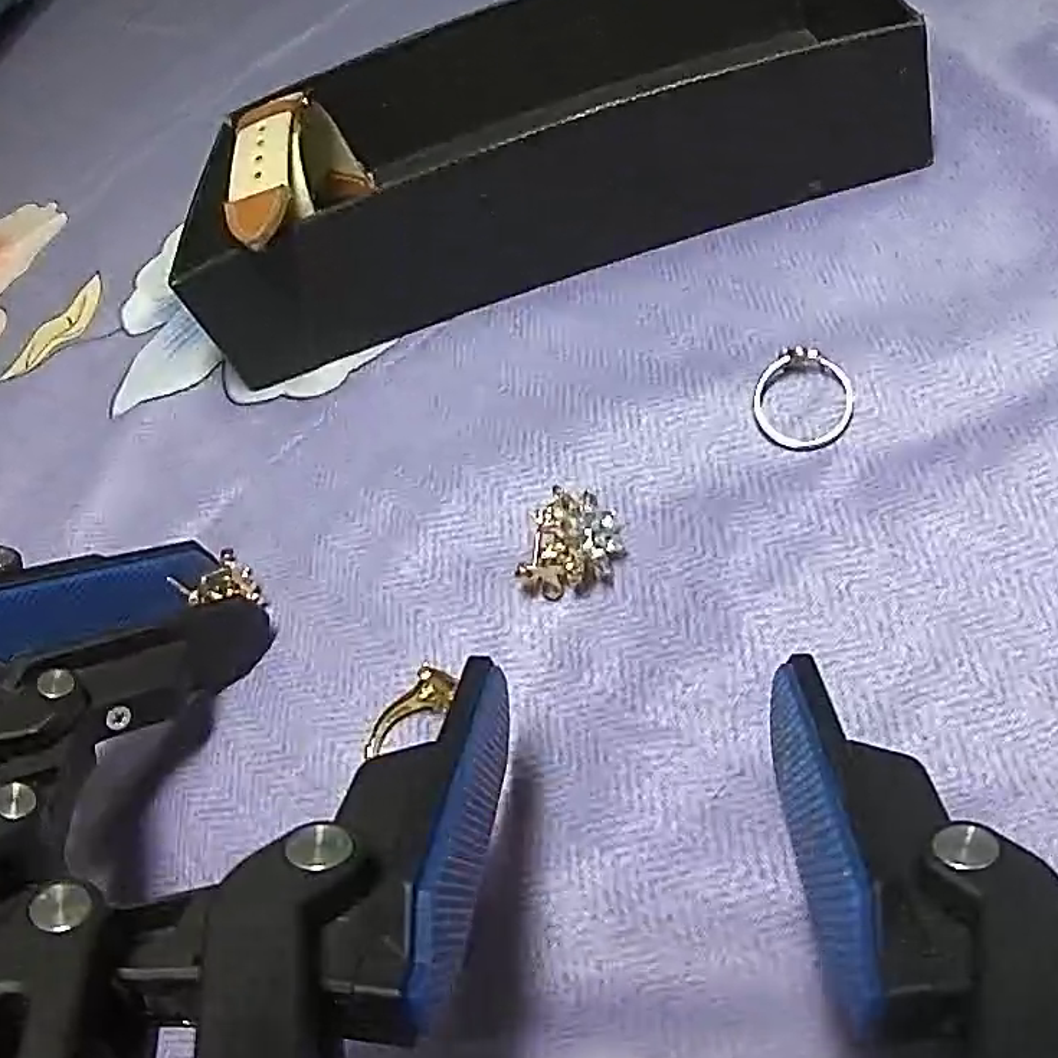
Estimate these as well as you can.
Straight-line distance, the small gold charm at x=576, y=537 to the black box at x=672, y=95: 0.102 m.
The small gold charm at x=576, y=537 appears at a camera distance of 0.163 m.
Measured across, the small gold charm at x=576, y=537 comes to 0.016 m.
